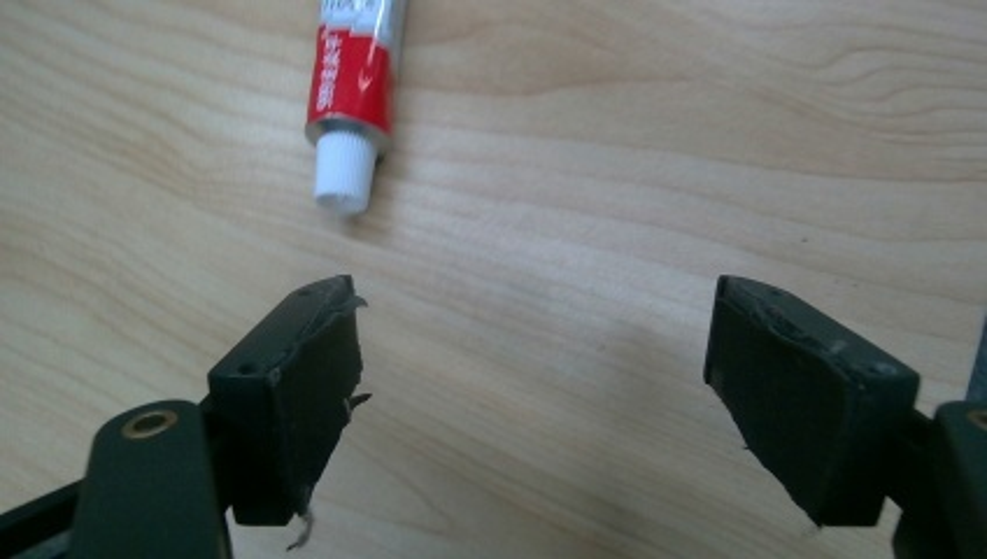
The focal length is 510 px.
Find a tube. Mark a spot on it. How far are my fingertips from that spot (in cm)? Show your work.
Where the fingertips would meet: pixel (532, 308), depth ≈ 11.2 cm
Tube: pixel (354, 80), depth ≈ 12.6 cm
Forward = object depth - fingertip depth = 12.6 - 11.2 = 1.4 cm
Right of the fingertips ≈ -4.3 cm
Down from the fingertips ≈ -5.6 cm
Total distance = √(forward² + right² + down²) = √(1.4² + (-4.3)² + (-5.6)²) = 7.2 cm
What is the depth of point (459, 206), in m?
0.137
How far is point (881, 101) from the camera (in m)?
0.137
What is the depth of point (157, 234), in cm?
14.2
